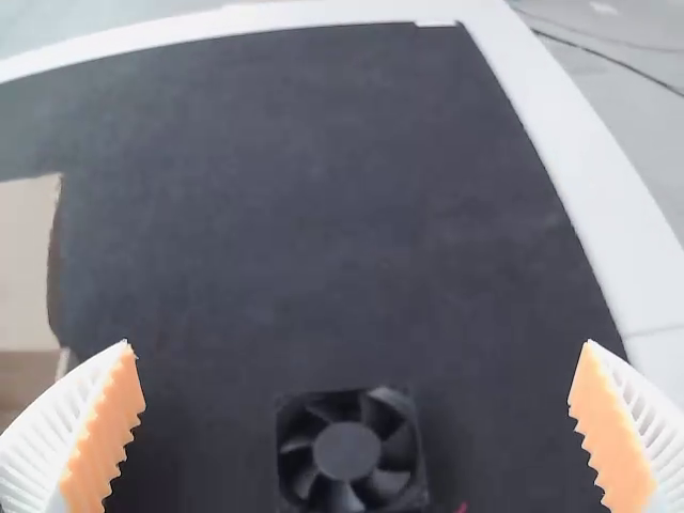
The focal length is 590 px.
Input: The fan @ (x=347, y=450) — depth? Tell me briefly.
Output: The depth is 357mm.
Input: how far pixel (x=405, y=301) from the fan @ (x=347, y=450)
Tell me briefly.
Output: About 154mm, straight-line.
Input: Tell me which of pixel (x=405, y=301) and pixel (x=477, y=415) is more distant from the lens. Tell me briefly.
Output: That's pixel (x=405, y=301).
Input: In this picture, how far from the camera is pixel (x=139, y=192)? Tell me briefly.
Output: Maybe 588mm.
